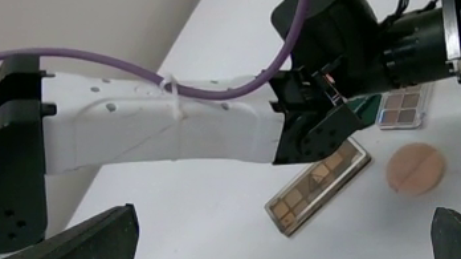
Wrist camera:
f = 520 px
Along the direction of approach, how far does the smaller palette at [400, 110] lie ahead of the tips (centimetres)? A rough figure will do. Tell me briefly. That'd be 32 cm.
Robot, how far forward along the gripper's pointing direction is the eyeshadow palette at [323, 179] from your fingertips (centimetres)? A rough figure will do. Tell me briefly. Estimated 27 cm.
How far is the eyeshadow palette at [323, 179] displaced sideways from the gripper fingers (centimetres)? A rough figure will do. Tell me briefly. For the eyeshadow palette at [323, 179]: 3 cm to the right.
